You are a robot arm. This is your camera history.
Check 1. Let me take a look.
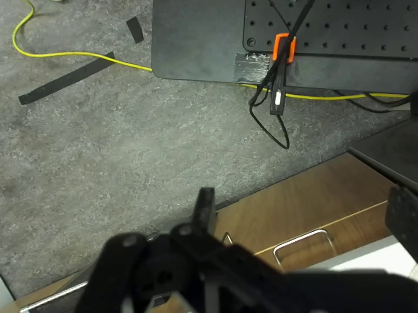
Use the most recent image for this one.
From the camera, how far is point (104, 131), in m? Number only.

1.60

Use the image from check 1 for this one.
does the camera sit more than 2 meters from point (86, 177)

No.

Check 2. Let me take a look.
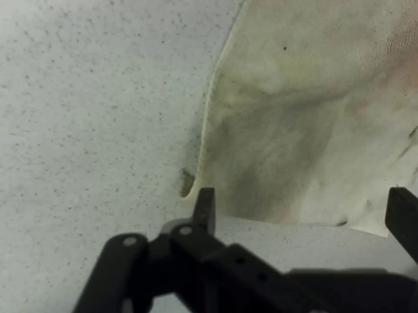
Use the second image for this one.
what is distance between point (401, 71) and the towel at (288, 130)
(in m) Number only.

0.12

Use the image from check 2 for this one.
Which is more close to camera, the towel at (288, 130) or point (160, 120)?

point (160, 120)

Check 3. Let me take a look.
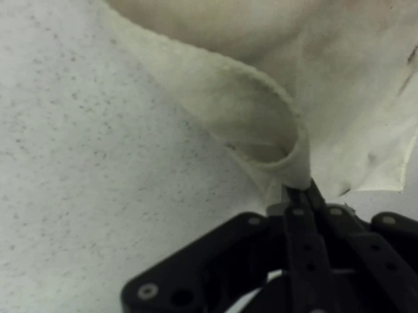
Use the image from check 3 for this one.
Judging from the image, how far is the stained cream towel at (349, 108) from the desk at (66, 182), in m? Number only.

0.20

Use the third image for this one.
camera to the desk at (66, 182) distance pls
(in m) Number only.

0.18

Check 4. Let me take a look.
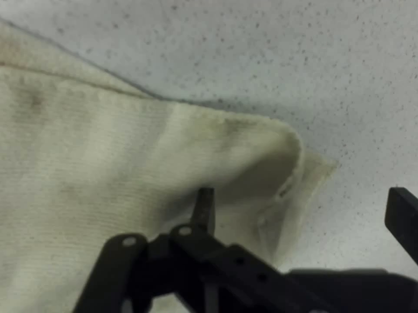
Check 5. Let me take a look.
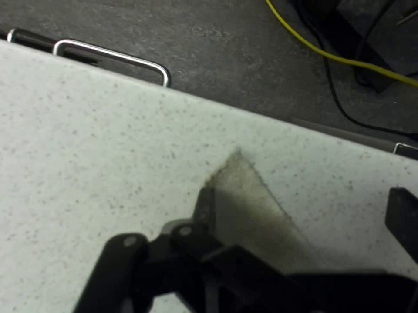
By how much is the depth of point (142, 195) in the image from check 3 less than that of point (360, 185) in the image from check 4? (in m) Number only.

0.05

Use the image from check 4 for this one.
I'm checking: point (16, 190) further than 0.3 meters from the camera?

No.

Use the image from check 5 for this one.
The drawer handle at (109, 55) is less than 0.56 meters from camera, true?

Yes.

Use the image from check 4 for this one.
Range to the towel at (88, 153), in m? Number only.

0.14

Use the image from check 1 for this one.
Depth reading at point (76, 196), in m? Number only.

1.71

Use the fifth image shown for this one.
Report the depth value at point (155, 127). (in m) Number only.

0.18

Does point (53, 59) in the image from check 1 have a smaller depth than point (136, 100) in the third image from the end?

No.

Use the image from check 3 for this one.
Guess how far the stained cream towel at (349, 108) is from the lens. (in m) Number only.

0.24

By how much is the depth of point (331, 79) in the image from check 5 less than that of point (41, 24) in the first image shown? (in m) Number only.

0.61

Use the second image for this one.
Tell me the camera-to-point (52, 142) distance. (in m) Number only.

0.21

